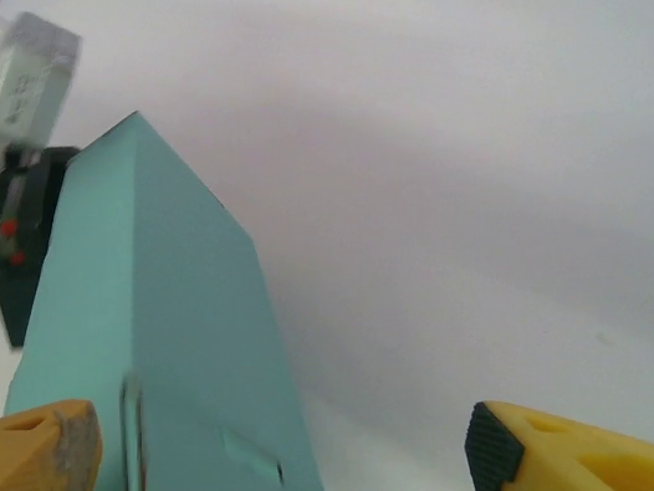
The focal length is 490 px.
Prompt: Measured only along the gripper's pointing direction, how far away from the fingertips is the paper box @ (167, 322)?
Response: 6.1 centimeters.

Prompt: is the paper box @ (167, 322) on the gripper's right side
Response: No.

